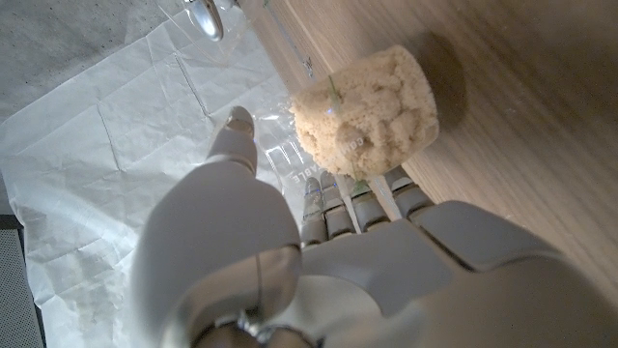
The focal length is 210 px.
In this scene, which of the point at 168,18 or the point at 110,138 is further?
the point at 168,18

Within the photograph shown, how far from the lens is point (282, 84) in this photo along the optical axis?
0.668m

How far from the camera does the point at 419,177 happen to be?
21.0cm

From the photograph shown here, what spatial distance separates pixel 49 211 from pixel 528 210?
1022 millimetres

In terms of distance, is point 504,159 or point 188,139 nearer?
point 504,159

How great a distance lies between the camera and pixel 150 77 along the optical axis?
2.337ft

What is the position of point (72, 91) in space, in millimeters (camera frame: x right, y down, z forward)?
(-783, -275, 728)

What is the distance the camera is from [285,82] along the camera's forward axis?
62.5 cm

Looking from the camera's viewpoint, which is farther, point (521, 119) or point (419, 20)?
point (419, 20)

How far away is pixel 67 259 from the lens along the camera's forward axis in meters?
0.587

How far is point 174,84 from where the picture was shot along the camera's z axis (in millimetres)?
700

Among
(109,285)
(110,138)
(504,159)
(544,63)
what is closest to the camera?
(544,63)

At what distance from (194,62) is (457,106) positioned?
80.0 centimetres

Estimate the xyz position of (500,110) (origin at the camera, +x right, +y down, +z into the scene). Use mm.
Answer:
(100, -32, 109)

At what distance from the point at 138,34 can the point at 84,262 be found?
692mm

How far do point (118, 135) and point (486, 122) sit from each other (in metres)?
0.897

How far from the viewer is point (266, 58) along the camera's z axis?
2.270 feet

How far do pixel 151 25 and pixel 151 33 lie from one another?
0.101 ft

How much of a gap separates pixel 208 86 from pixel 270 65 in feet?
0.690

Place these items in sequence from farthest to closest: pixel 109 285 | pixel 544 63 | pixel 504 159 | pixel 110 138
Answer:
1. pixel 110 138
2. pixel 109 285
3. pixel 504 159
4. pixel 544 63

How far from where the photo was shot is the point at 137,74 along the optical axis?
2.357ft

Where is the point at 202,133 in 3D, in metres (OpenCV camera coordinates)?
(-0.310, -0.128, 0.653)

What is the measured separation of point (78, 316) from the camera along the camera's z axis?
1.772 ft
